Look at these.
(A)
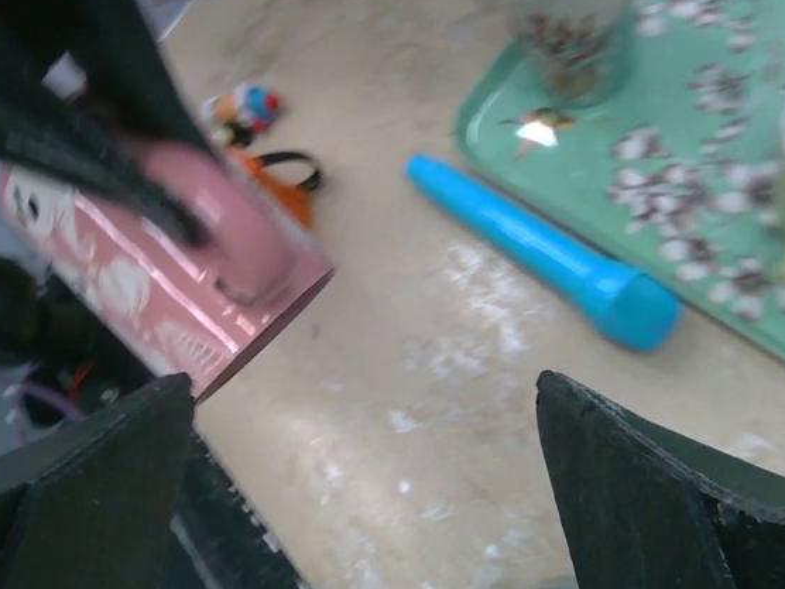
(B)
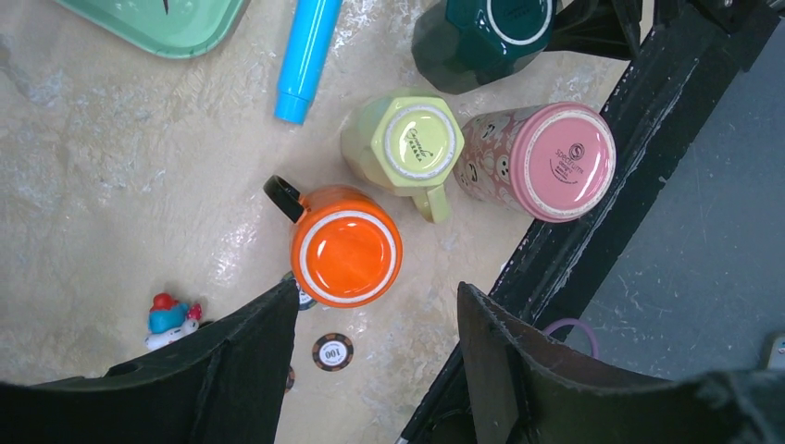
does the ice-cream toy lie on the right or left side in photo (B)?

left

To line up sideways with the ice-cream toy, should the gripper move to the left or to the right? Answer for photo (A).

right

